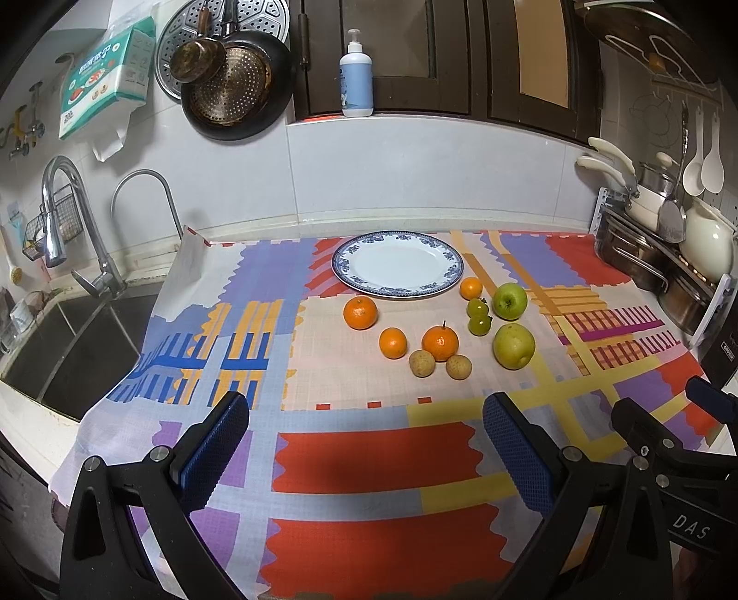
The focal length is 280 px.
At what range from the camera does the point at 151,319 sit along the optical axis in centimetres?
39.9

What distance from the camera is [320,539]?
0.545ft

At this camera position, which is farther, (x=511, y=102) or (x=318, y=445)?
(x=511, y=102)

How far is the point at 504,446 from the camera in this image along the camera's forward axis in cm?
8.2

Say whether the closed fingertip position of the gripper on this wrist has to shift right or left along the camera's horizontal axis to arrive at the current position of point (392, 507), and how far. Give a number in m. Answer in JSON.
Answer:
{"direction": "right", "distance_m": 0.022}

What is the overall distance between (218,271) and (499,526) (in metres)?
0.580

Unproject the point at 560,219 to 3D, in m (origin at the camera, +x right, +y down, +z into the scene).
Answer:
(0.476, -0.230, 0.546)

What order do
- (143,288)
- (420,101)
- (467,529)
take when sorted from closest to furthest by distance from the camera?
1. (467,529)
2. (420,101)
3. (143,288)

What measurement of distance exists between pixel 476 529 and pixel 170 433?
0.309 meters

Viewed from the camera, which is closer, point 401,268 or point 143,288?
point 401,268

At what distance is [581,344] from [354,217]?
0.466m

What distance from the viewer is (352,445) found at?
23.5cm

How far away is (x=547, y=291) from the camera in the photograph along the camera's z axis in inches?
16.03

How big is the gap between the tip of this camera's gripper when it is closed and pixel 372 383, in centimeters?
16.4

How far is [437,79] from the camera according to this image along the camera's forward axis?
419mm

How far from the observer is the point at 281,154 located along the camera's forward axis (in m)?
0.460

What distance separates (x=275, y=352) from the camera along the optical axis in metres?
0.330

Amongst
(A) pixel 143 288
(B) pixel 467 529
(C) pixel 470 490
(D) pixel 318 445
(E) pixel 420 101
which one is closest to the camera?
(B) pixel 467 529

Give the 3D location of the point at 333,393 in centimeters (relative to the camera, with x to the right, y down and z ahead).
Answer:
(-3.3, 8.2, 28.1)

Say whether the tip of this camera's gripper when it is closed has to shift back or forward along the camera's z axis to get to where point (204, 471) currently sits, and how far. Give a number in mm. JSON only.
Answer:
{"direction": "back", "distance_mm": 66}

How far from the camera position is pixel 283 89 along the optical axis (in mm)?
360

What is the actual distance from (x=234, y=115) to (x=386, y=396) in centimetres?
50.4

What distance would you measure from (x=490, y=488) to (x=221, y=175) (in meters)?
0.646

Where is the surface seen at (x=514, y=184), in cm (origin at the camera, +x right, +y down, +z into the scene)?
(31.8, -27.6, 50.2)

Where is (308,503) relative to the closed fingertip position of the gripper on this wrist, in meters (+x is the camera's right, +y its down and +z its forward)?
(-0.046, 0.120, 0.061)

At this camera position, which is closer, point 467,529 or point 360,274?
point 467,529

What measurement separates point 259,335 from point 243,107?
0.389m
